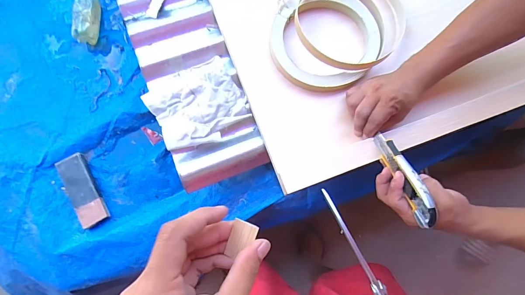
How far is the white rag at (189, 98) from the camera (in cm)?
56.7
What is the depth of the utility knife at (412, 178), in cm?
46.7
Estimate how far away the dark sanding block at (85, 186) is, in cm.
64.0
